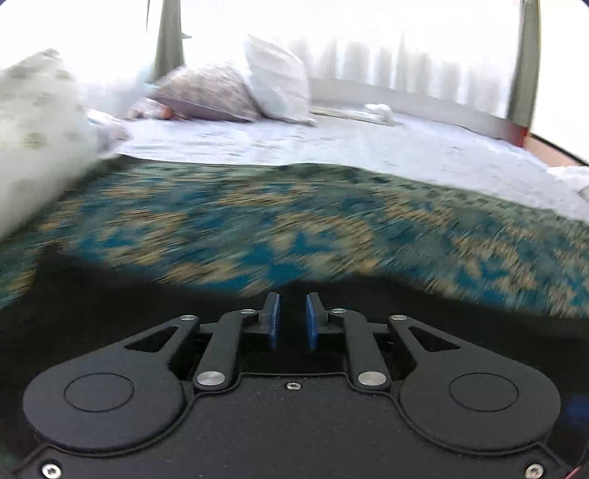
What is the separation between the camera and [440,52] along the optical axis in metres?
1.19

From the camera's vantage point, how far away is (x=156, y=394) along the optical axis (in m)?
0.05

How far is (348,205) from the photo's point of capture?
15.19 inches

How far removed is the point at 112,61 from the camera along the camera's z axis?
1.00 metres

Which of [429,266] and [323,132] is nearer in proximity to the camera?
[429,266]

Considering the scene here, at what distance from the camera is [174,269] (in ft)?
0.83

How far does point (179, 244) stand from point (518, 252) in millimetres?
468

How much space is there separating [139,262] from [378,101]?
4.999ft

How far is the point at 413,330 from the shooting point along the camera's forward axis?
85 millimetres

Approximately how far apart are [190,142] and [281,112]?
37.2 cm

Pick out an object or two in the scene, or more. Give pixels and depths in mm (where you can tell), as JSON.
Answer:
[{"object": "light patterned pillow", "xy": [41, 136]}, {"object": "black pants", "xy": [91, 295], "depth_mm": 189}, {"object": "pale sheet", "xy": [331, 144], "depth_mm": 680}]

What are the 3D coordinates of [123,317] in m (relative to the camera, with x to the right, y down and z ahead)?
(-0.135, 0.068, 0.180)

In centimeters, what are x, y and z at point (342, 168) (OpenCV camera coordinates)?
(8.7, -11.1, 47.4)

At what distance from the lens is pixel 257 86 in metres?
0.84

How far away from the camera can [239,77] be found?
0.88 metres

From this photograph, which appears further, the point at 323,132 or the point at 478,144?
the point at 478,144

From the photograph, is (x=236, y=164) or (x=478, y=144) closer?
(x=236, y=164)

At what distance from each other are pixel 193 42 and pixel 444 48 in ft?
4.91
